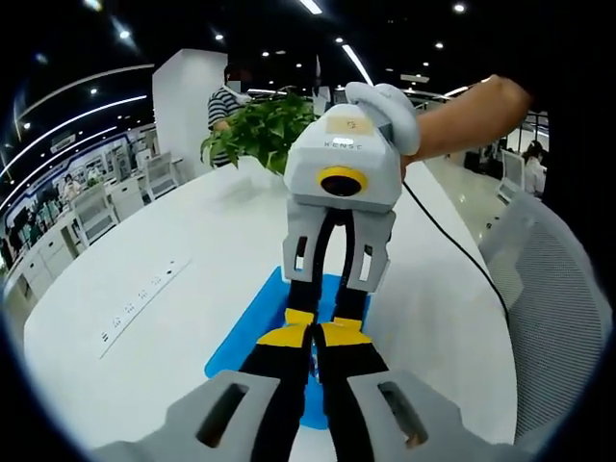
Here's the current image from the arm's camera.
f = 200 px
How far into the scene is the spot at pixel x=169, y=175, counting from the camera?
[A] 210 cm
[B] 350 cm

[A] 210 cm

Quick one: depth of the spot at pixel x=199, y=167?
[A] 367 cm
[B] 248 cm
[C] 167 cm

[B] 248 cm

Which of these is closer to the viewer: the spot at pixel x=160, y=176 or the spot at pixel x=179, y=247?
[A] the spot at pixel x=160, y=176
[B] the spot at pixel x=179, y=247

[B] the spot at pixel x=179, y=247

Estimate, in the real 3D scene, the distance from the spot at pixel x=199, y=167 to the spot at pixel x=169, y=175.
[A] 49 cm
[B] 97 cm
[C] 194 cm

[A] 49 cm

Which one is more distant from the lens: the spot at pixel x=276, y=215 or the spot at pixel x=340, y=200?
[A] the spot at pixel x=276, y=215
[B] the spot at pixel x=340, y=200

[A] the spot at pixel x=276, y=215

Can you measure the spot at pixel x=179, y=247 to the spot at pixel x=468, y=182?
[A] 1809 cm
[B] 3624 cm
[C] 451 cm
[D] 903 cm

[C] 451 cm

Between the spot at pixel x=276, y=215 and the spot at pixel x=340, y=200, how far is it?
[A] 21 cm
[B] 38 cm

[B] 38 cm

